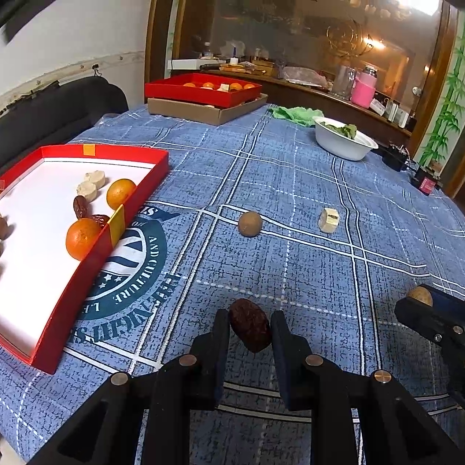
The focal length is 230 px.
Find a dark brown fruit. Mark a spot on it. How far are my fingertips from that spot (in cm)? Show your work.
Where the fingertips would meet: at (244, 319), depth ≈ 13.1 cm
Dark brown fruit: at (248, 321), depth ≈ 11.3 cm
Forward = object depth − fingertip depth = 11.3 − 13.1 = -1.8 cm
Right of the fingertips ≈ 0.2 cm
Down from the fingertips ≈ -0.3 cm
Straight-line distance = √(forward² + right² + down²) = √((-1.8)² + 0.2² + (-0.3)²) = 1.8 cm
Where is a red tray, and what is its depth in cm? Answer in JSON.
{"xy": [169, 88], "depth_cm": 38.2}
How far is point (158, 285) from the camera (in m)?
0.16
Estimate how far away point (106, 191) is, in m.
0.21
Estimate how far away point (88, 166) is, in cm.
24.1
